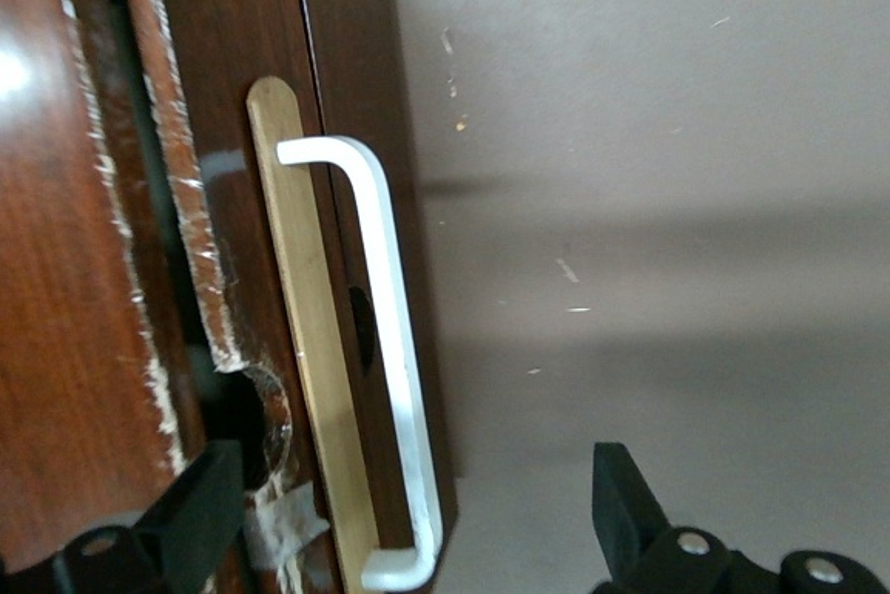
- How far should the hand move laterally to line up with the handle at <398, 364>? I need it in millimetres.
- Left: 9 millimetres
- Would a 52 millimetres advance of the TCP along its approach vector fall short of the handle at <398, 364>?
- No
